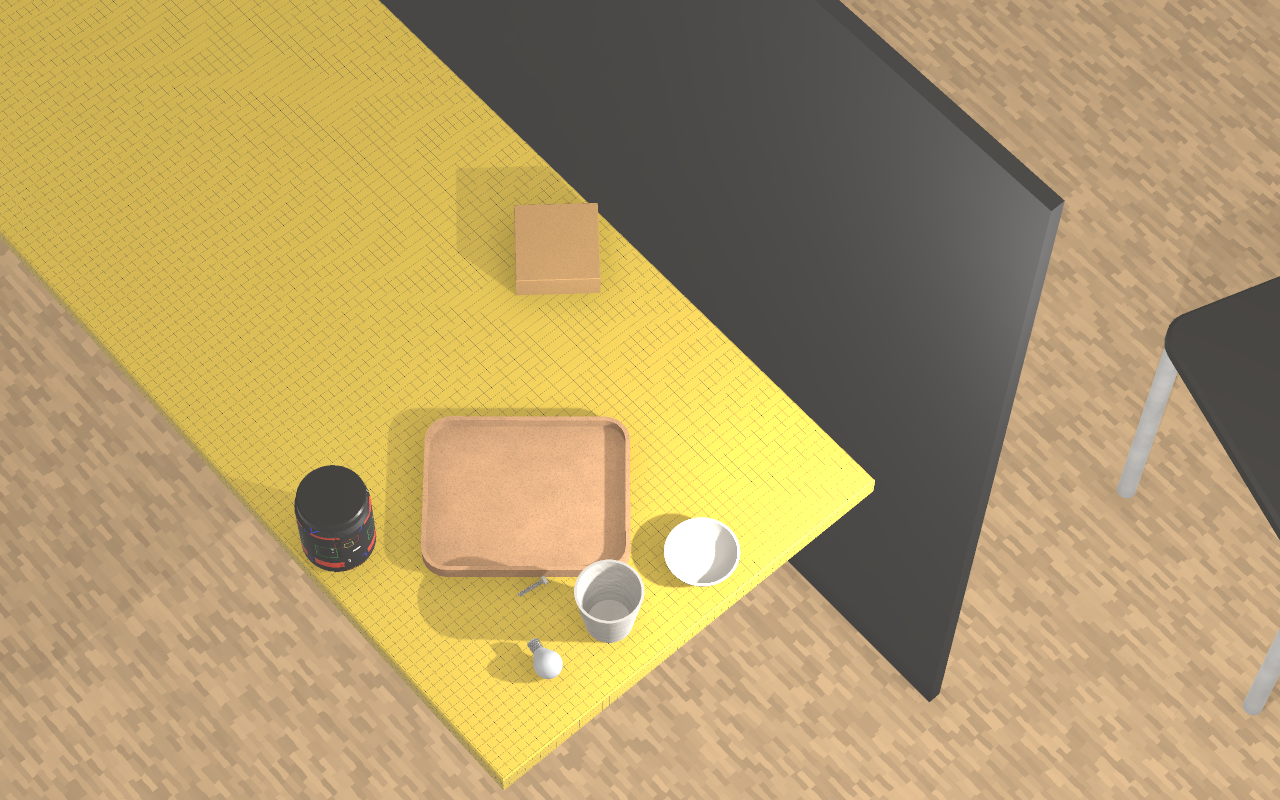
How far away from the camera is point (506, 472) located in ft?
10.787

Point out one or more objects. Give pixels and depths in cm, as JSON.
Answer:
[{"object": "bulb", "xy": [545, 660], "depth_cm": 314.6}, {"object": "cup", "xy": [609, 599], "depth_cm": 321.1}]

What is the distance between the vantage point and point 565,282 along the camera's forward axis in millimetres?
3382

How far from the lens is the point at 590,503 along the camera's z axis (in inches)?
128.74

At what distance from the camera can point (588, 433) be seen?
3.313 meters

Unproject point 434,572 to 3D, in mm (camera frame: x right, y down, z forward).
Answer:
(-228, 191, 3227)

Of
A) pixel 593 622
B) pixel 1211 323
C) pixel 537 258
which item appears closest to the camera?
pixel 593 622

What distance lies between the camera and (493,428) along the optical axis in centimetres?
331.5

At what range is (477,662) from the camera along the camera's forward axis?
3.178m

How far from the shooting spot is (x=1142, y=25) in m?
4.759

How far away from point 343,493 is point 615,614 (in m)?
0.327

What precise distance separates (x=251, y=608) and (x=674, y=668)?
0.622 metres

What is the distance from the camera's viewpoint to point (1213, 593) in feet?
13.995

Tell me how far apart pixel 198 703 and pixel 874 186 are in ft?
4.613

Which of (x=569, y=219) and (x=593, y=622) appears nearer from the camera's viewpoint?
(x=593, y=622)

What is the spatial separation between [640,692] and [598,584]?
3.352ft

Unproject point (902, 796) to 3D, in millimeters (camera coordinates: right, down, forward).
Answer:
(370, 559, 4108)

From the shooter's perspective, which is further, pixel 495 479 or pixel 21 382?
pixel 21 382
